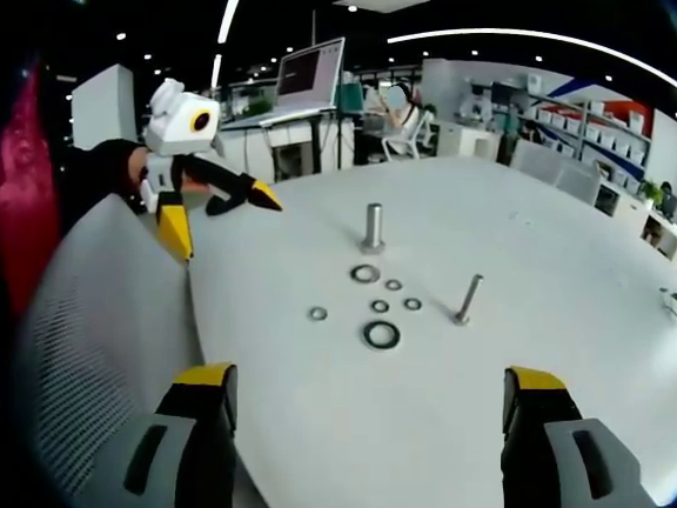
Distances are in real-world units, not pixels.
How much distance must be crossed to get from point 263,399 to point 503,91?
149.10 inches

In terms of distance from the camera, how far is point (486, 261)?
0.306 m

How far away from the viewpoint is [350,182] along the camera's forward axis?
0.575m

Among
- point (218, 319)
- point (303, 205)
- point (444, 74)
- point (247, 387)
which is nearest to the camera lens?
point (247, 387)

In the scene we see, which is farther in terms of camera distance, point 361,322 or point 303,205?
point 303,205

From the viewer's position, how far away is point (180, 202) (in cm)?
17.3

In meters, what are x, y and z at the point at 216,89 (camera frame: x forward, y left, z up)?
(3.456, 2.301, 3.005)

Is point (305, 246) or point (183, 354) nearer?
point (183, 354)

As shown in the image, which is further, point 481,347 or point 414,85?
point 414,85

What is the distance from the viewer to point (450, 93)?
3.209 m

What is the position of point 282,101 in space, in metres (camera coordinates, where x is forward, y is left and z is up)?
(0.830, 0.229, 0.594)

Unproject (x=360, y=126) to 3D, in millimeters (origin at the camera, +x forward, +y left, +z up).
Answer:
(2243, -195, 1268)

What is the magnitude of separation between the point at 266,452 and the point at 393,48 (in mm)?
5332

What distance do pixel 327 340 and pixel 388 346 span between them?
0.181ft

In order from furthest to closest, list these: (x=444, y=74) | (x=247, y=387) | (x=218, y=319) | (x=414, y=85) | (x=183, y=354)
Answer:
(x=414, y=85) → (x=444, y=74) → (x=218, y=319) → (x=183, y=354) → (x=247, y=387)

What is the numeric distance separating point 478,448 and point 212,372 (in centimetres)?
18.1

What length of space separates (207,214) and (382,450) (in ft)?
1.640

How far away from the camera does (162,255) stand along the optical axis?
0.348 m

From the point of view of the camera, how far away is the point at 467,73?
9.473 ft

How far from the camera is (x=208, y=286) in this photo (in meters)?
0.283

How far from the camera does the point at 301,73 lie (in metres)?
0.718

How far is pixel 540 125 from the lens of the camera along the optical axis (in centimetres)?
246.5

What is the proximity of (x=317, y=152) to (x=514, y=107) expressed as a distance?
3210mm
